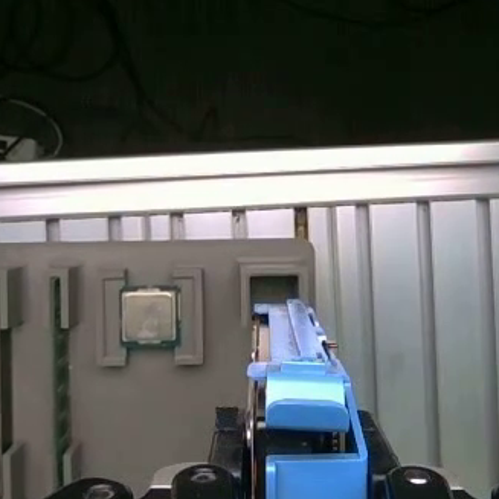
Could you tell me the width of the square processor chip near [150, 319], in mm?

34 mm

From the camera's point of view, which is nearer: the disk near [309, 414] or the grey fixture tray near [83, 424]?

the disk

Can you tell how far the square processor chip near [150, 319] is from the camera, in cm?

37 cm

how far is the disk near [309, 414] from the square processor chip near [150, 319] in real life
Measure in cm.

25 cm

